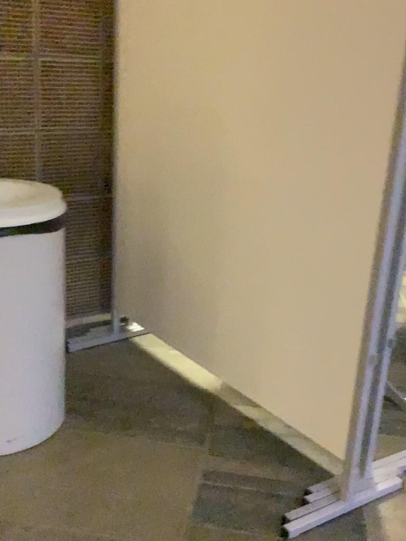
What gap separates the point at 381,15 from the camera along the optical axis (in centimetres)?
151

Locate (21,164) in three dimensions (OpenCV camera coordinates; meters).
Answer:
(-0.66, -0.38, 2.49)

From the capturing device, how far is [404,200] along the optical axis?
1.64 metres

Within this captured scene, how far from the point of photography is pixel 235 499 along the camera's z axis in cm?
186

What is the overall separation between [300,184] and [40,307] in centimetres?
79

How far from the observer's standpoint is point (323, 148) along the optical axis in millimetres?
1706

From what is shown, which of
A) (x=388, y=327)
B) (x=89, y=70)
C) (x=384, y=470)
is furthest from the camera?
(x=89, y=70)

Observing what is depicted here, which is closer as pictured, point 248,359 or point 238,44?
point 238,44

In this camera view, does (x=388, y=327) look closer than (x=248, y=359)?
Yes

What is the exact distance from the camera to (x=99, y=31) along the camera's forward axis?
251cm

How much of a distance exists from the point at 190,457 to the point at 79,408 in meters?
0.44

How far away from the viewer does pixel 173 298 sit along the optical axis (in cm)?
235

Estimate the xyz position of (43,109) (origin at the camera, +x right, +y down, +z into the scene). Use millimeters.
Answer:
(-571, -579, 2476)

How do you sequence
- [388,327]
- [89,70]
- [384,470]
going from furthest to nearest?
[89,70] → [384,470] → [388,327]

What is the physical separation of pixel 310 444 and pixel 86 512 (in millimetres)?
646

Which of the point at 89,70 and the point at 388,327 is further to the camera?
the point at 89,70

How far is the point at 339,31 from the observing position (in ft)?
5.29

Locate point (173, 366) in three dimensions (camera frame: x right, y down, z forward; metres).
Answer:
(-0.11, 0.35, 2.55)

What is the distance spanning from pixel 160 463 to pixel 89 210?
3.69 ft

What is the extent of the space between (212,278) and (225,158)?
0.38m

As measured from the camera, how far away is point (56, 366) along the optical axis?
2049mm

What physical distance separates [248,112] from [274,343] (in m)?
0.64

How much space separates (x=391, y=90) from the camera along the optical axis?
1521 millimetres
